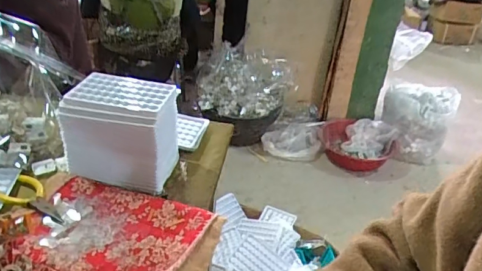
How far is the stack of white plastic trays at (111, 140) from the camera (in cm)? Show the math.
Edges: (60, 133), (176, 133)
Physical size ≈ 15.5 cm
Size in pixels = 176 - 60 = 116 px
Focal length ≈ 420 px
Depth = focal length * physical size / size in pixels = 420 * 15.5 / 116 = 56.1 cm
